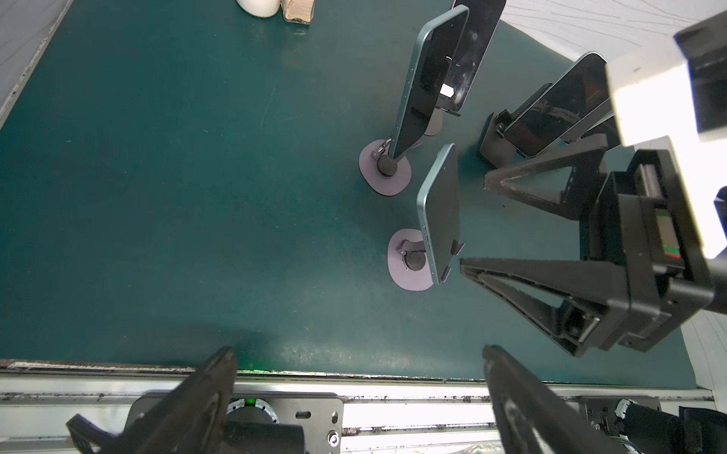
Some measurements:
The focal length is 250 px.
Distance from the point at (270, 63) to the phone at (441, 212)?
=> About 12.5 in.
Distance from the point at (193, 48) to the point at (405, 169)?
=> About 12.9 in.
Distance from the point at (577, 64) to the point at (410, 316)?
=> About 15.8 in.
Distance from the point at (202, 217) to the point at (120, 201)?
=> About 3.0 in.
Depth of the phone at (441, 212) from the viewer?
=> About 9.2 in.
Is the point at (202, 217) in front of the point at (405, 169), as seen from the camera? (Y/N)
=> Y.
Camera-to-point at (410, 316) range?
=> About 13.6 in.
